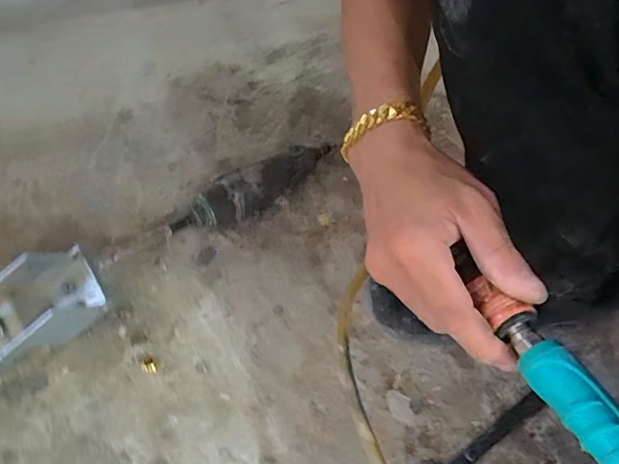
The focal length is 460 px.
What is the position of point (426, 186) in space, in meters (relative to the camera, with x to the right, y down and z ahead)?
(0.061, -0.024, 0.245)

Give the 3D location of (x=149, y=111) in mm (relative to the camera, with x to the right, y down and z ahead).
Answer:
(-223, -167, 617)

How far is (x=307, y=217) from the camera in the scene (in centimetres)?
54.2

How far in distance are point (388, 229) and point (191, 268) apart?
306 millimetres

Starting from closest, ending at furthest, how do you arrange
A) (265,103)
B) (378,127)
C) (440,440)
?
(378,127) < (440,440) < (265,103)

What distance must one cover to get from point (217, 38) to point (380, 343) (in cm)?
57.2

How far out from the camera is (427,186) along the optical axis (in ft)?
0.81

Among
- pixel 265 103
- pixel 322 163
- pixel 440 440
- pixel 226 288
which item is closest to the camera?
pixel 440 440

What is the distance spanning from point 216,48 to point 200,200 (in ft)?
1.14

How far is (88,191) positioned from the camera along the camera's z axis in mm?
544

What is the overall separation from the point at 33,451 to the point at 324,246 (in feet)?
1.11

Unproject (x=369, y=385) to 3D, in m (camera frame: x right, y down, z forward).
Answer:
(0.056, 0.146, 0.436)

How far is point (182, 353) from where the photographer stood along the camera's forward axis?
43.2 centimetres

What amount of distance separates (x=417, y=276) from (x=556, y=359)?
67mm

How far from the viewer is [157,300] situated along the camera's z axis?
458 millimetres

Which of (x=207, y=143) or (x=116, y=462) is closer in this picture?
(x=116, y=462)

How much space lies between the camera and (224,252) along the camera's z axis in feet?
1.66

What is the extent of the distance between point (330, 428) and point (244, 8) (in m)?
0.73

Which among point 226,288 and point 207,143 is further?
point 207,143

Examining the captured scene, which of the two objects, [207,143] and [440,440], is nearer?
[440,440]

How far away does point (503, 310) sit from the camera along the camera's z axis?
229 millimetres

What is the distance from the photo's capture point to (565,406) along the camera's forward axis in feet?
0.65

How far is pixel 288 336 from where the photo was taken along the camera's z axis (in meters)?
0.46
